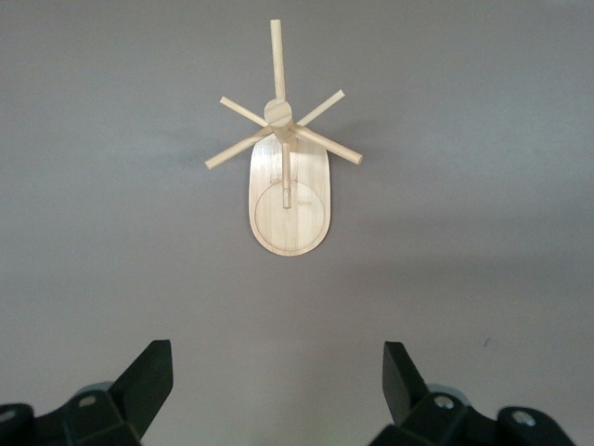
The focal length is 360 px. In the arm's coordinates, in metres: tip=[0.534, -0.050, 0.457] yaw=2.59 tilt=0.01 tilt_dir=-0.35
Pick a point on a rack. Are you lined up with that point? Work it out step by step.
Rack: pixel (289, 191)
Spot straight below the gripper: (296, 239)
Error right in the image ≈ -0.003 m
Error up in the image ≈ 0.080 m
Image right, in the arm's axes = (cos(yaw), sin(yaw)) = (cos(2.59), sin(2.59)) = (-0.852, 0.524)
Image up, in the arm's axes = (-sin(yaw), cos(yaw)) = (-0.524, -0.852)
Move = error right * image right + error up * image up = -0.003 * (-0.852, 0.524) + 0.080 * (-0.524, -0.852) = (-0.039, -0.070) m
Target = tip + move = (0.534, -0.050) + (-0.039, -0.070) = (0.495, -0.120) m
Length of the move = sqrt((-0.039)^2 + (-0.070)^2) = 0.080 m
Lined up (within 0.02 m)? 0.080 >= 0.02, so no
